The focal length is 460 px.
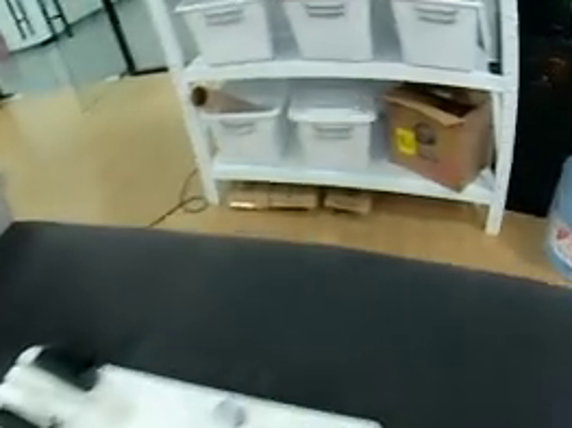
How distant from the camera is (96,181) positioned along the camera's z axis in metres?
2.11

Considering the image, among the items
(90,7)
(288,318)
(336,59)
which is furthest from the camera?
(90,7)

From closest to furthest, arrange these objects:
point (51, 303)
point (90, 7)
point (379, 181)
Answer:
point (51, 303) < point (379, 181) < point (90, 7)

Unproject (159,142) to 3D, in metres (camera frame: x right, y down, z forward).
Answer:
(-0.646, -0.391, 2.383)

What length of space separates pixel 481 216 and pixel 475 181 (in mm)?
165

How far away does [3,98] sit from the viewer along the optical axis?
372.3 cm

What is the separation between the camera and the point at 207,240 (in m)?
0.46

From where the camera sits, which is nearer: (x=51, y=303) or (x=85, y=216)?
(x=51, y=303)

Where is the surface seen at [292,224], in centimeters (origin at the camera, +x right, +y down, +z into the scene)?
(2.4, 3.9, 171.8)

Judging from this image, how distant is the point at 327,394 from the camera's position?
306 millimetres

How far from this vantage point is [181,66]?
5.056 feet

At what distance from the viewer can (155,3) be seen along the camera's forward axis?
1.40m

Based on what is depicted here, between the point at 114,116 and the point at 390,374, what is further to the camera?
the point at 114,116

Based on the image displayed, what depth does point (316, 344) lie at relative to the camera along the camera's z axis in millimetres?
342

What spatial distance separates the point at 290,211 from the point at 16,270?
54.15 inches

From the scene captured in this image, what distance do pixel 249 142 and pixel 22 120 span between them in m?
2.32

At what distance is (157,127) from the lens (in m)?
2.55

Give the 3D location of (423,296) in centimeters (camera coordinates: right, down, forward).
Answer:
(12.0, 6.1, 37.8)

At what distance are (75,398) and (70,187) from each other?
2031 mm

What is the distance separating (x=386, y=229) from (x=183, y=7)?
100.6 centimetres

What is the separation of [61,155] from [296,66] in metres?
1.64

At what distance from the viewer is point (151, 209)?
1.86 m

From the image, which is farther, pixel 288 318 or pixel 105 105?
pixel 105 105
